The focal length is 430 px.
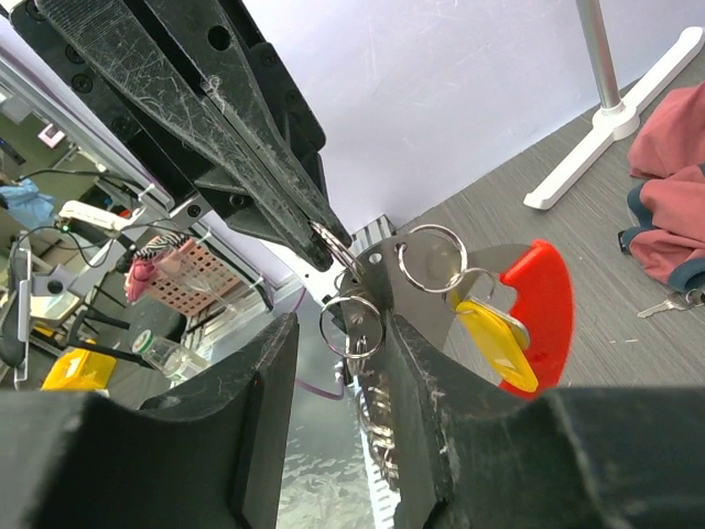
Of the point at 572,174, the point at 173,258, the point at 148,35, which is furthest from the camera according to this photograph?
the point at 173,258

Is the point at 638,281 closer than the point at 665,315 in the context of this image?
No

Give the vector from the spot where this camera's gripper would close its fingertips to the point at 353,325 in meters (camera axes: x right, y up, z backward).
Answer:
(0.005, -0.004, -0.016)

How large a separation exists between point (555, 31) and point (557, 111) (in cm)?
13.6

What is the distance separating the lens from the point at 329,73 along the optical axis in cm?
69.0

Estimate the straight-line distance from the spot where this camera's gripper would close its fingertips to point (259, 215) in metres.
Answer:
0.065

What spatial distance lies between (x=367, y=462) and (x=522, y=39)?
679 millimetres

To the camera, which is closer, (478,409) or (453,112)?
(478,409)

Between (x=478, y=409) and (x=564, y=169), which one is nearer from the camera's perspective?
(x=478, y=409)

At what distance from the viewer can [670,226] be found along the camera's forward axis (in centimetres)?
46.7

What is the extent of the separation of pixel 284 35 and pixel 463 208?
1.299 feet

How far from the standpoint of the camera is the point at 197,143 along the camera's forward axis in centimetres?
14.1

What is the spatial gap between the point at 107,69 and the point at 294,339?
0.343 feet

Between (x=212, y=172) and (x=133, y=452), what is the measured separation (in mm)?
155

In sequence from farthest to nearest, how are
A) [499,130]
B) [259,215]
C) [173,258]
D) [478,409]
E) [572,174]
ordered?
[173,258] > [499,130] > [572,174] > [259,215] > [478,409]

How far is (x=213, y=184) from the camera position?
7.00 inches

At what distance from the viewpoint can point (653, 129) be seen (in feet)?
1.627

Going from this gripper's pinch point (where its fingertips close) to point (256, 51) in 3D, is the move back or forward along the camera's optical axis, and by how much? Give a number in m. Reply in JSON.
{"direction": "forward", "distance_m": 0.023}

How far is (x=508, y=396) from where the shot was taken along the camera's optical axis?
0.238 ft

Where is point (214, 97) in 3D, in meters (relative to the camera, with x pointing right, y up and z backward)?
(-0.044, 0.057, -0.142)

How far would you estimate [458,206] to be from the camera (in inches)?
29.65

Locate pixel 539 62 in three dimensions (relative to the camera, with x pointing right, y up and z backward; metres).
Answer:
(0.320, 0.344, -0.711)

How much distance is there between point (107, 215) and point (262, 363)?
1.413 metres

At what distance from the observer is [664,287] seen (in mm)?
461

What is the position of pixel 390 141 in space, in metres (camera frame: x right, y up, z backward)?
(0.079, 0.228, -0.773)

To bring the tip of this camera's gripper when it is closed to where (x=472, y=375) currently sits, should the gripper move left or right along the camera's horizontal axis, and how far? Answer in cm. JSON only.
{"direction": "right", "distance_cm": 2.8}

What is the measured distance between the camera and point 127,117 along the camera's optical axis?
163 mm
